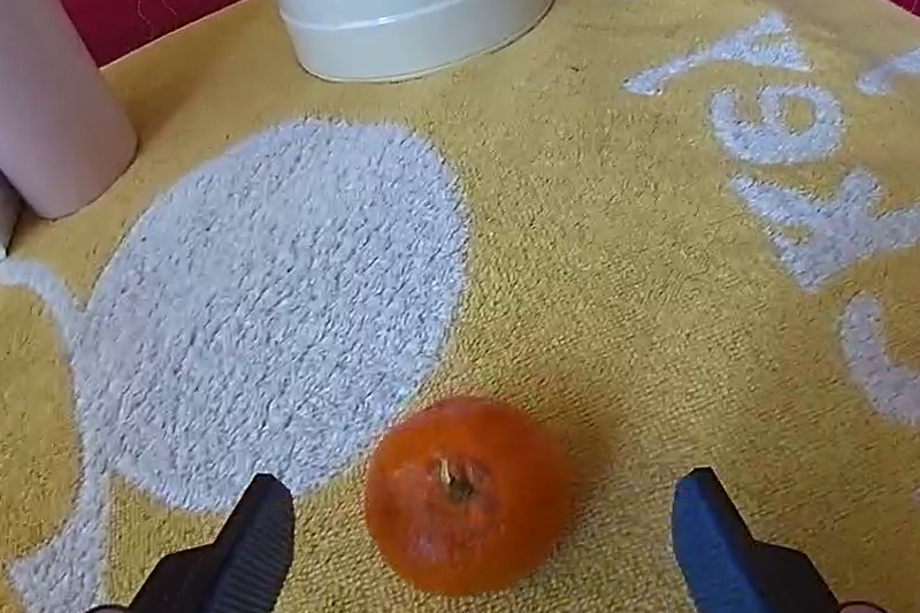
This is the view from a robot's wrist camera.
width of the orange in scene = 3.9cm
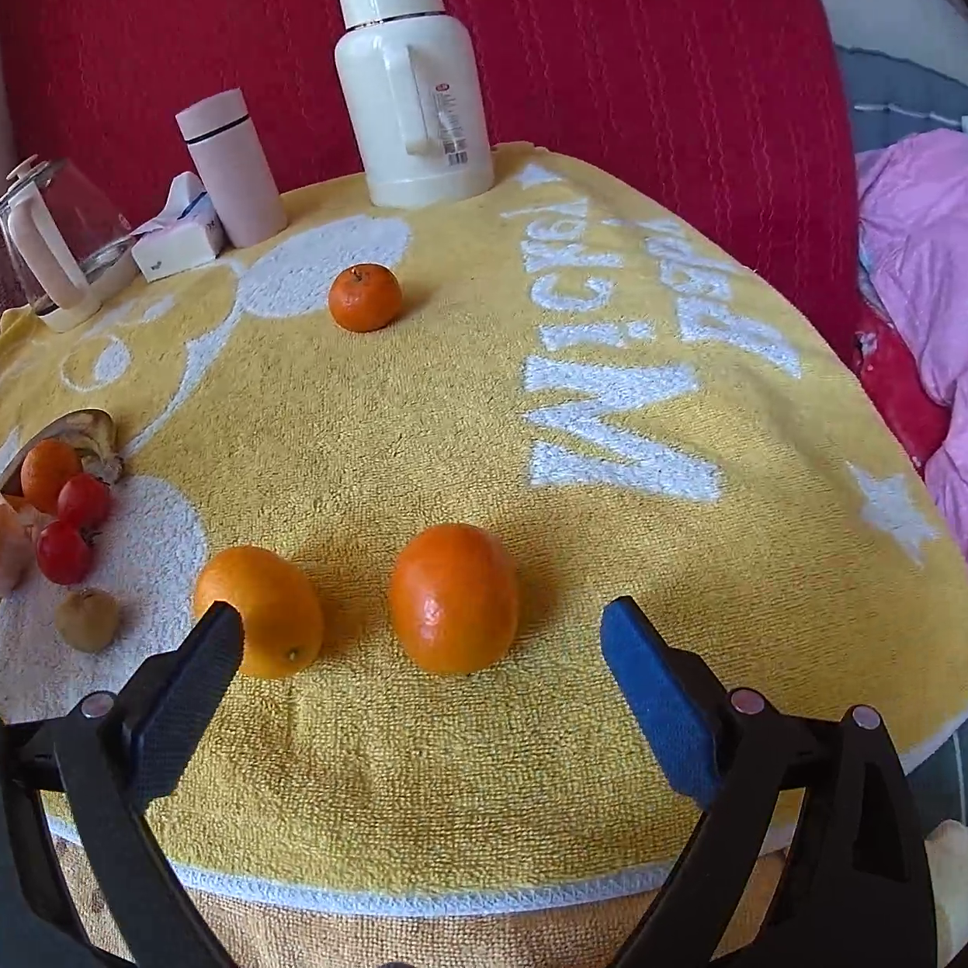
width of the fruit at (453, 581) in scene = 3.4cm
